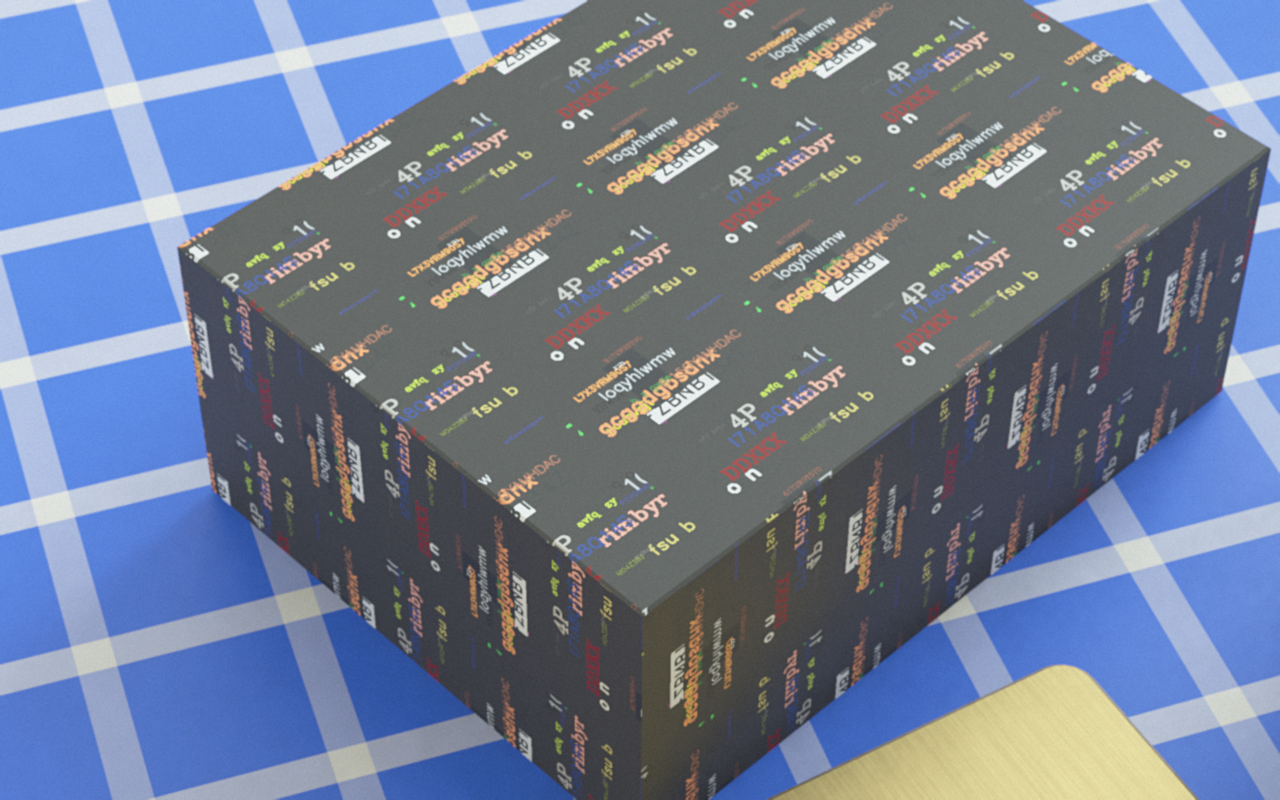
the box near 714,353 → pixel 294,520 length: 131mm.
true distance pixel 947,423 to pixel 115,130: 316mm.
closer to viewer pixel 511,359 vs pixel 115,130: Pixel 511,359.
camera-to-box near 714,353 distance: 738mm.
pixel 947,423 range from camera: 741mm.
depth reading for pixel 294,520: 798mm.
